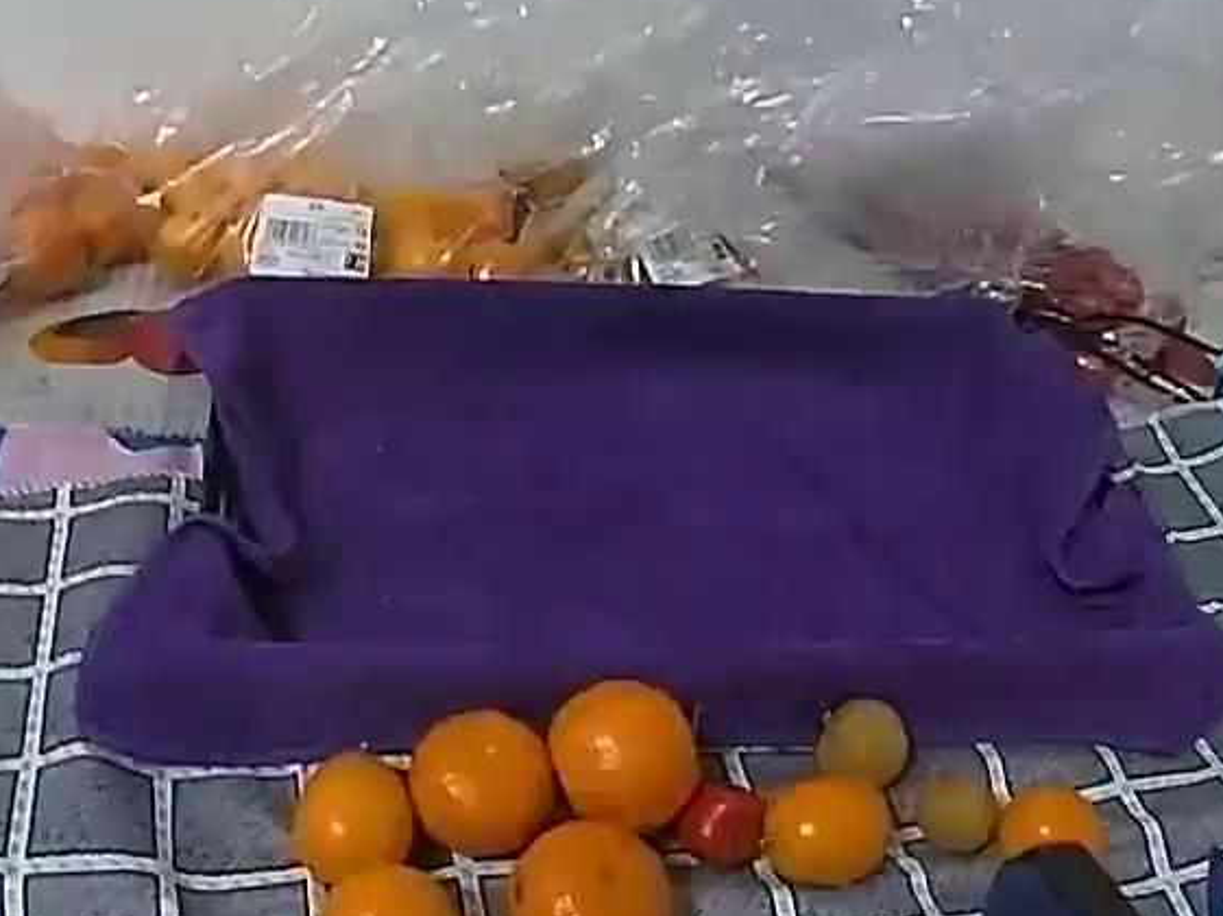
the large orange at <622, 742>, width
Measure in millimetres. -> 38 mm
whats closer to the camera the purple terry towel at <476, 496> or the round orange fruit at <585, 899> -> The round orange fruit
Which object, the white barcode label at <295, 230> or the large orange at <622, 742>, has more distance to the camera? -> The white barcode label
